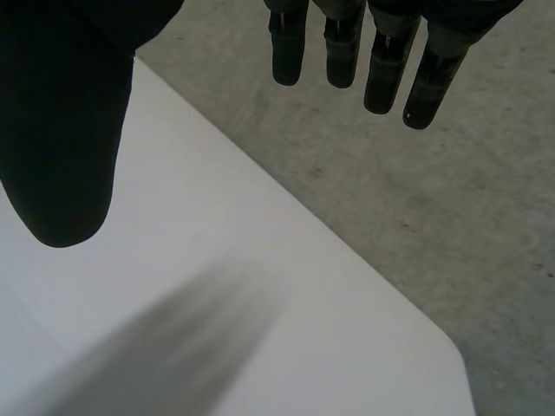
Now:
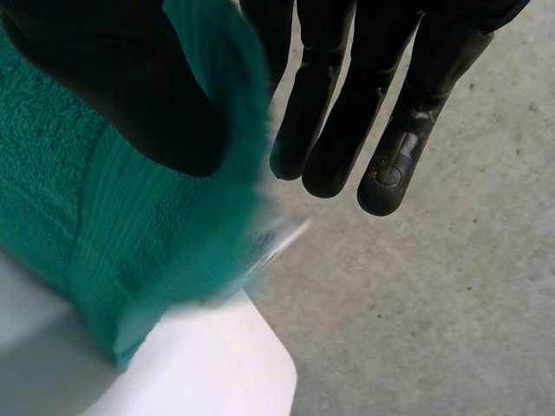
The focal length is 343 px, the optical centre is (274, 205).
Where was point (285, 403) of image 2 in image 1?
[463, 387]
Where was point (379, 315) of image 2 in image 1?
[549, 274]
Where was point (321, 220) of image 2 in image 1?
[453, 181]
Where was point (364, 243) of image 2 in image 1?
[513, 195]
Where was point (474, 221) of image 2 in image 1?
out of view
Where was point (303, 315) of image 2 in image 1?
[453, 288]
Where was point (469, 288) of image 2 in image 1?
out of view
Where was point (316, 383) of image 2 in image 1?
[483, 361]
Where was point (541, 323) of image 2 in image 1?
out of view
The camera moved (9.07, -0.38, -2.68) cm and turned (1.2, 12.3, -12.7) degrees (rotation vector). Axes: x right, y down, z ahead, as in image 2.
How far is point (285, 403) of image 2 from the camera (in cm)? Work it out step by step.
Same point in image 1: (463, 387)
Lens distortion: small
Corrected for the turn = (463, 387) rotated by (-1.2, -12.3, 12.7) degrees = (337, 409)
Shift in x = 337 - 285 = 52 px
Pixels from centre = 337 - 274 = 63 px
Depth = (focal length * move right - pixels from centre * move ahead) / shift = (343 * 9.07 - 63 * (-2.68)) / 52 = (3111.01 - (-168.84)) / 52 = 3279.85 / 52 = 63.1 cm
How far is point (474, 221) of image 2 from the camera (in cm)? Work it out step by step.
Same point in image 1: out of view, so can't triangulate
Depth by eye: about 63.6 cm
